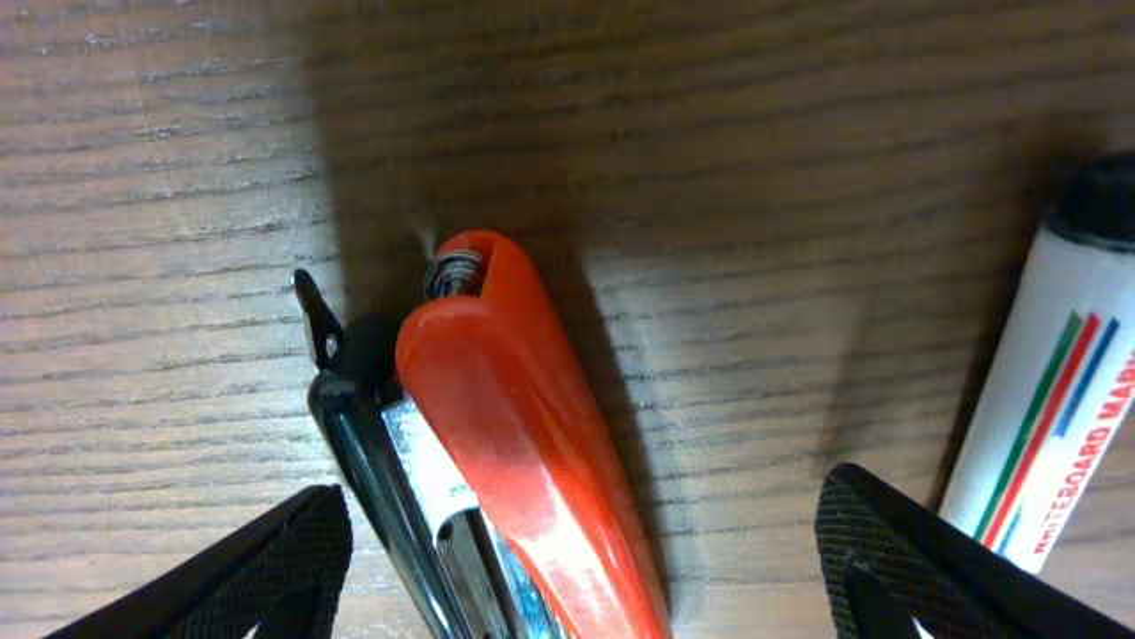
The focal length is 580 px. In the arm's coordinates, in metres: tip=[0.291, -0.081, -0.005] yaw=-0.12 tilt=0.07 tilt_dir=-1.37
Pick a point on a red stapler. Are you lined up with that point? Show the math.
Red stapler: at (534, 464)
Spot straight below the gripper: (561, 528)
Gap right in the image ≈ -0.004 m
Gap up in the image ≈ 0.027 m
Image right, in the arm's axes = (cos(yaw), sin(yaw)) = (cos(-0.12), sin(-0.12)) = (0.993, -0.120)
Image up, in the arm's axes = (-sin(yaw), cos(yaw)) = (0.120, 0.993)
Move = gap right * image right + gap up * image up = -0.004 * (0.993, -0.120) + 0.027 * (0.120, 0.993) = (-0.001, 0.027) m
Target = tip + move = (0.291, -0.081) + (-0.001, 0.027) = (0.290, -0.054) m
Length of the move = sqrt((-0.001)^2 + 0.027^2) = 0.027 m
Lined up (within 0.02 m)? 0.027 >= 0.02, so no
